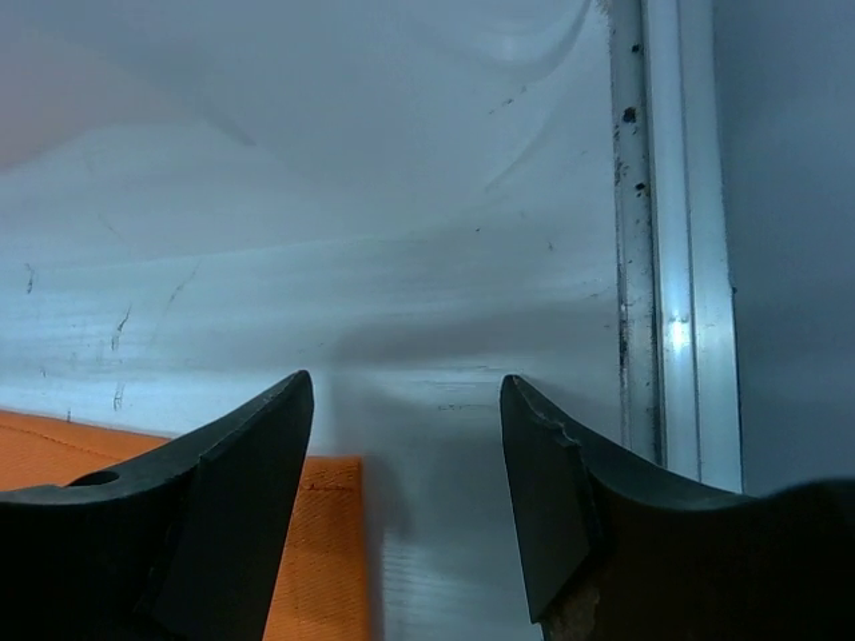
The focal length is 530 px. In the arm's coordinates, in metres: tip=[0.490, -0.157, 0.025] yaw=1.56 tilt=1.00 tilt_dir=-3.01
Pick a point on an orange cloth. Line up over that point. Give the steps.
Orange cloth: at (318, 604)
Going straight down, the gripper lands at: (413, 386)
Error right in the image: about -0.029 m
Error up in the image: about -0.065 m
Image right, in the arm's axes = (cos(yaw), sin(yaw)) = (cos(1.56), sin(1.56)) = (0.011, 1.000)
Image up, in the arm's axes = (-sin(yaw), cos(yaw)) = (-1.000, 0.011)
Move = error right * image right + error up * image up = -0.029 * (0.011, 1.000) + (-0.065) * (-1.000, 0.011) = (0.065, -0.030) m
Goal = tip + move = (0.490, -0.157) + (0.065, -0.030) = (0.555, -0.187) m
Length of the move = sqrt(0.065^2 + (-0.030)^2) = 0.072 m
Lined up already (within 0.02 m)? 0.072 >= 0.02, so no
